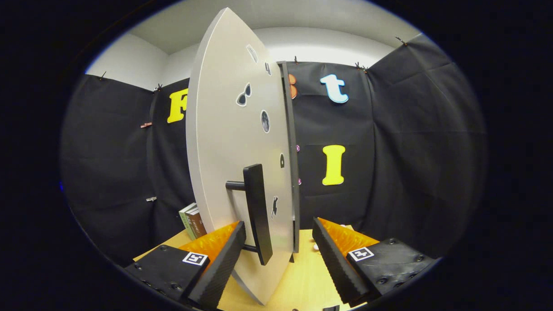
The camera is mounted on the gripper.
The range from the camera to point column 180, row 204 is 1026 millimeters.
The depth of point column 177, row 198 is 1027 millimeters.
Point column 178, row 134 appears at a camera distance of 1000 millimeters.
